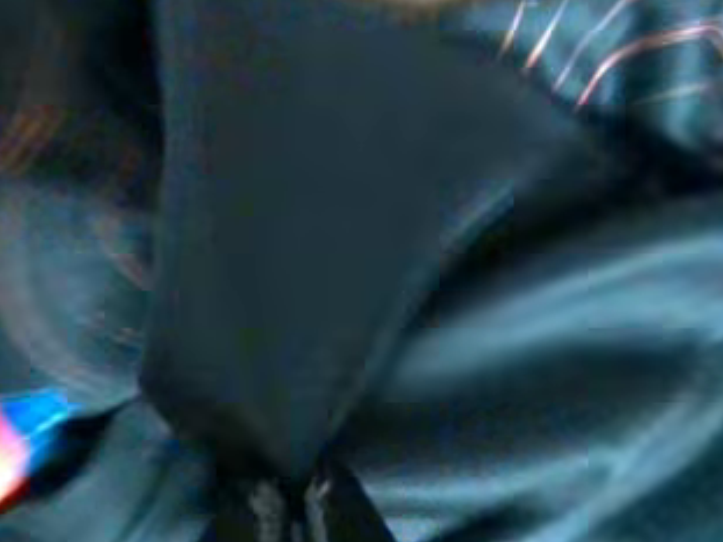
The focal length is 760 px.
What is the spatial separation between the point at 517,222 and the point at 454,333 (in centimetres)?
3.0

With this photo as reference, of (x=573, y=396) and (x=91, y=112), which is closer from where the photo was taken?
(x=91, y=112)

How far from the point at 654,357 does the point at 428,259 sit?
66mm

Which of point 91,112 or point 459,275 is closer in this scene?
point 91,112

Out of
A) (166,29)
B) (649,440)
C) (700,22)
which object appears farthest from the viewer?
(649,440)

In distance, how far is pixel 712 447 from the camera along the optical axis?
0.202 meters

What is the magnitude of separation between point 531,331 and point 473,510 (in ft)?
0.150

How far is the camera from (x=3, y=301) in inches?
5.70

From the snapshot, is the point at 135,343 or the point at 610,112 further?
the point at 610,112

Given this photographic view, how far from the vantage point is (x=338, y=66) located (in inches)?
6.23

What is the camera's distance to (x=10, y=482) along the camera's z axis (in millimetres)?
151

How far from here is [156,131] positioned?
15.1cm

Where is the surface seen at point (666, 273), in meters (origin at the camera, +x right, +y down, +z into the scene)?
(0.071, 0.000, 0.184)

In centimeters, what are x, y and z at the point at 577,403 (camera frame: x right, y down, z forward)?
(5.1, 3.1, 18.8)

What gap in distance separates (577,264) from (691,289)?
32 mm

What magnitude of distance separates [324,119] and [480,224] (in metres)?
0.045

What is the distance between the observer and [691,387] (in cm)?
19.7

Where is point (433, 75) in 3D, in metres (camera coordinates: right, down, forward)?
(0.016, -0.043, 0.167)

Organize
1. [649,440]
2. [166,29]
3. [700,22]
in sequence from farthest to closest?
[649,440] → [700,22] → [166,29]

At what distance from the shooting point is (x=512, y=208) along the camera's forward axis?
17.8 centimetres

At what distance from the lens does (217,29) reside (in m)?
0.147

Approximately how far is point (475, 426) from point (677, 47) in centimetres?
9.7

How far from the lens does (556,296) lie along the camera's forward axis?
17.9 centimetres
